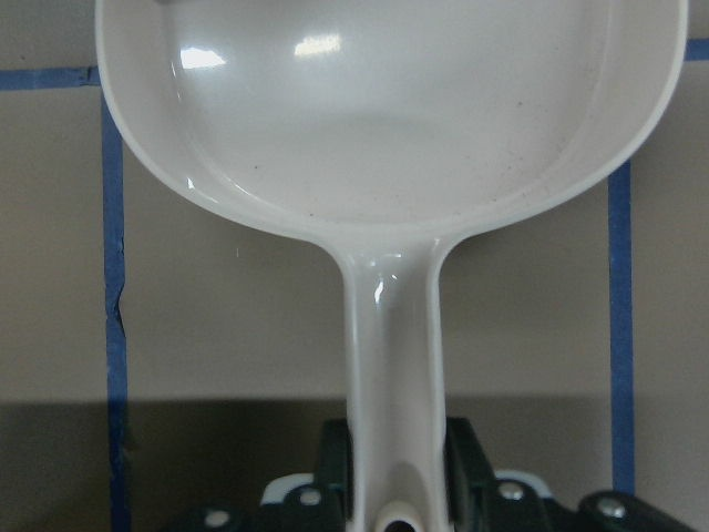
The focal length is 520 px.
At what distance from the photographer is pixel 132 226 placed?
0.250 metres

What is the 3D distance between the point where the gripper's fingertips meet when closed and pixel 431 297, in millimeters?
49

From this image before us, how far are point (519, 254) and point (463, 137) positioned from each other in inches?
2.46

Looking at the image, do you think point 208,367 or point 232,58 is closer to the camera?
point 232,58

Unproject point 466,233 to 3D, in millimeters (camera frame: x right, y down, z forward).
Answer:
(36, -11, 167)

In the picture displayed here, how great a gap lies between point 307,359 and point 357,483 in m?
0.106

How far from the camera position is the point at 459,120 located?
0.216 meters

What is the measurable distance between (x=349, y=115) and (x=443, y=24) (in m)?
0.054

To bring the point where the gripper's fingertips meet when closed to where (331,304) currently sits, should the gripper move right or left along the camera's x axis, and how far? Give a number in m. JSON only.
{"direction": "left", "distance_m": 0.024}

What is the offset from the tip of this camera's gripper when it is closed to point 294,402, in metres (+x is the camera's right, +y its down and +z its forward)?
(-0.042, 0.007, 0.085)

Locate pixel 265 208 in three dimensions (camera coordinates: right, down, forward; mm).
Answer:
(-36, -23, 203)

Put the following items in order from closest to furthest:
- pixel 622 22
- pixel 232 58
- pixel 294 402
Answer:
pixel 622 22, pixel 232 58, pixel 294 402

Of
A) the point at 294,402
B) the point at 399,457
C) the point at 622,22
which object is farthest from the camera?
the point at 294,402

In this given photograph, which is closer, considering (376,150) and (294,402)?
(376,150)

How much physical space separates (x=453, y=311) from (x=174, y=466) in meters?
0.153

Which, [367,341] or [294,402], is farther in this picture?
[294,402]

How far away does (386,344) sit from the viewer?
0.160 meters

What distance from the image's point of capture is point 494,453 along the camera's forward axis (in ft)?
0.790

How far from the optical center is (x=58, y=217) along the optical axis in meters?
0.252

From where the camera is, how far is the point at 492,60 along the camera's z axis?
0.705 ft

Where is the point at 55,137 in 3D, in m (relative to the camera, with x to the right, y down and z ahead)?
(-0.147, -0.063, 0.252)

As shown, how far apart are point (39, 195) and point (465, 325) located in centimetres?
21.7

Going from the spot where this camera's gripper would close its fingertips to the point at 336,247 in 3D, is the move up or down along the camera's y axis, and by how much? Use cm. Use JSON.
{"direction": "up", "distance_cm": 6.4}

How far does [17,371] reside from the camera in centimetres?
25.4

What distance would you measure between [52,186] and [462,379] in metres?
0.219

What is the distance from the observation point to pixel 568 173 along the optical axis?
0.195 metres

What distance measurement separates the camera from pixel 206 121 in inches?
8.54
